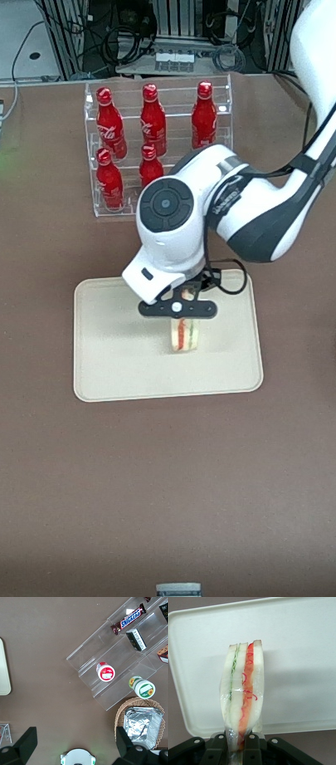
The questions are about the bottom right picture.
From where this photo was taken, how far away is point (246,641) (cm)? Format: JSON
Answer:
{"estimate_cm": 26.1}
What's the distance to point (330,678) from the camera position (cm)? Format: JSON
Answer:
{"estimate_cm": 27.0}
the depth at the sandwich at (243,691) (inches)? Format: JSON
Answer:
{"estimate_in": 5.4}
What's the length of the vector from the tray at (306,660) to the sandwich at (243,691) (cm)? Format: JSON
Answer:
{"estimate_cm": 17.7}
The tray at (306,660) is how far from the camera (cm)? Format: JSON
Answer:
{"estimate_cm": 26.4}
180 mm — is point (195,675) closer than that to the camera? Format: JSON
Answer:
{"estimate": false}
